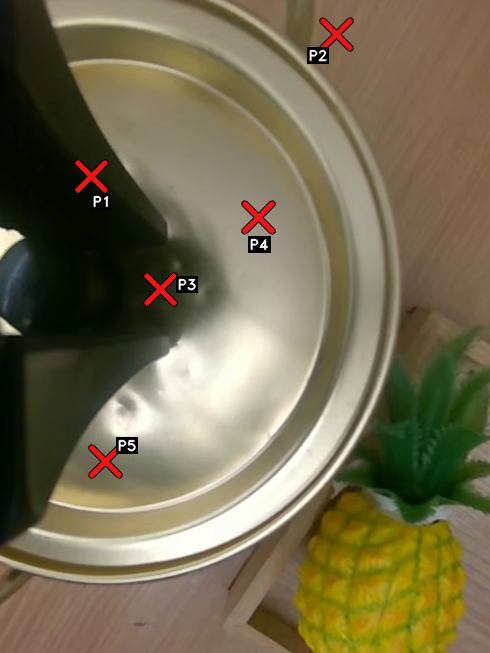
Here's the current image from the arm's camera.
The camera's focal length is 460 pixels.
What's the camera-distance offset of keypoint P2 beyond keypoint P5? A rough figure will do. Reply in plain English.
The additional distance from the camera to keypoint P2, beyond keypoint P5, is 59 mm.
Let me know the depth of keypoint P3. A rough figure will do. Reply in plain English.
Keypoint P3 is at a depth of 131 mm.
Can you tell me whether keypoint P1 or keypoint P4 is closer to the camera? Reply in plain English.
Keypoint P1 and keypoint P4 differ in depth, and the closer of them is keypoint P1.
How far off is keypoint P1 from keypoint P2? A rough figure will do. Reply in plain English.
The direct distance between keypoint P2 and keypoint P1 works out to 162 mm.
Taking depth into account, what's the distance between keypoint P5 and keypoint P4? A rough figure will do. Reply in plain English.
Keypoint P5 and keypoint P4 are 85 mm apart.
